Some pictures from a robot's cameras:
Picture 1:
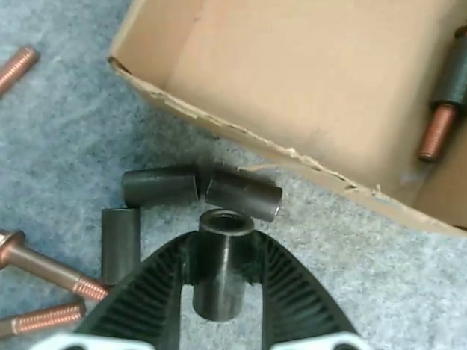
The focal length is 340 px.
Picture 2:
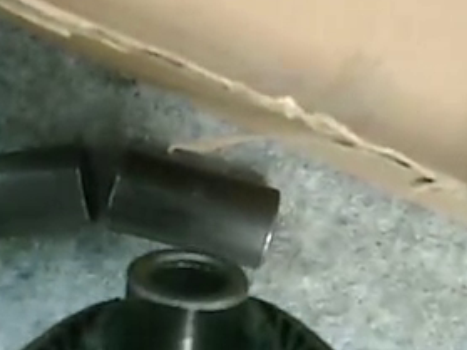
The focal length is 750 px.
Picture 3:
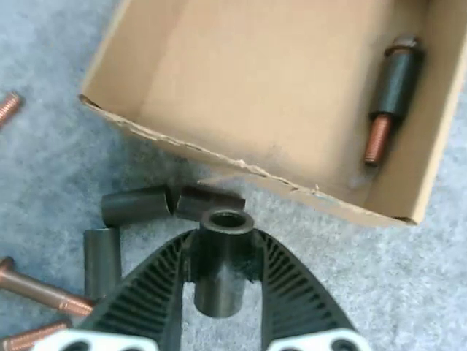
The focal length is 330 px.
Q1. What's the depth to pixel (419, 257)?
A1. 7.3 in

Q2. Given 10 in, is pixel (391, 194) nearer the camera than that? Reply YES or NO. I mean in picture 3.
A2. YES

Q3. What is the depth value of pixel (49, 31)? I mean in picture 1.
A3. 7.2 in

